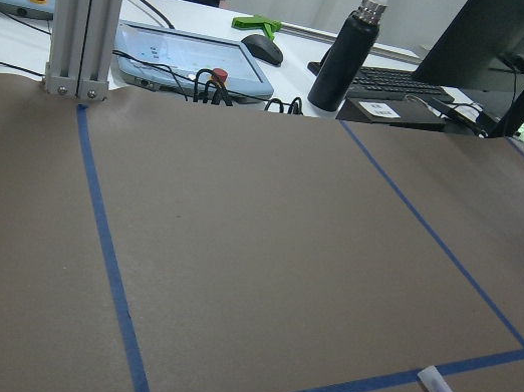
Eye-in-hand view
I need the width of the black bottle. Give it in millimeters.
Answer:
69
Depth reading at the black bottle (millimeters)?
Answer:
923
